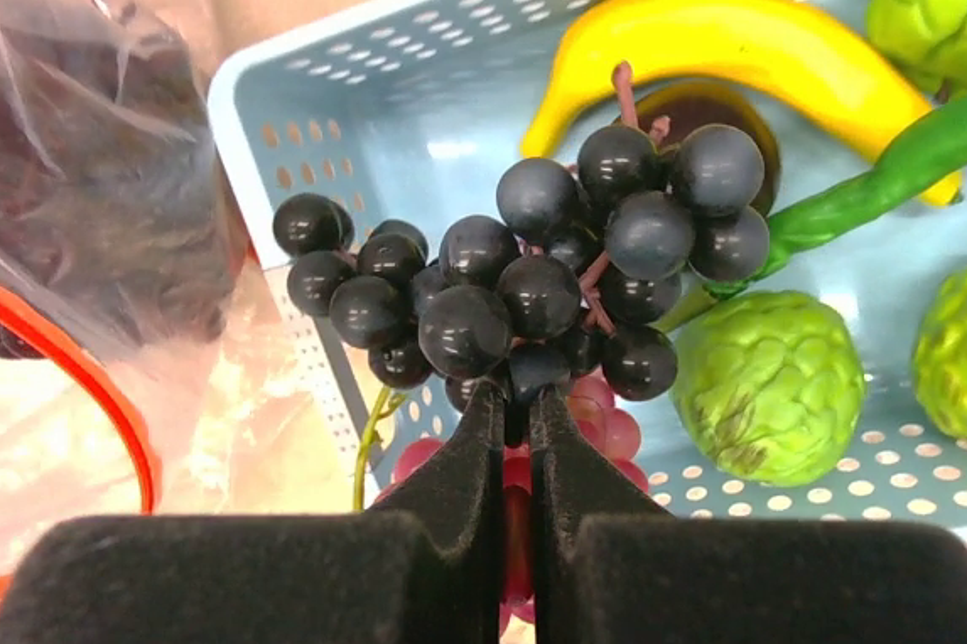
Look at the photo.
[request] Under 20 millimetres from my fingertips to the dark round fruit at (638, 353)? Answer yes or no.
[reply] No.
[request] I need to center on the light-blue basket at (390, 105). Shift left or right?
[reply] left
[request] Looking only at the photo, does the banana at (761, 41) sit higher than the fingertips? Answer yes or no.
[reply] Yes.
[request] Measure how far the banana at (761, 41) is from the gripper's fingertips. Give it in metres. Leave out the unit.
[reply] 0.152
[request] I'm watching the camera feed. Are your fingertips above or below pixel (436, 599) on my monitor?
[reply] Above.
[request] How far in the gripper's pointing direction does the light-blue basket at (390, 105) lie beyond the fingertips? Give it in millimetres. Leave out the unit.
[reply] 164
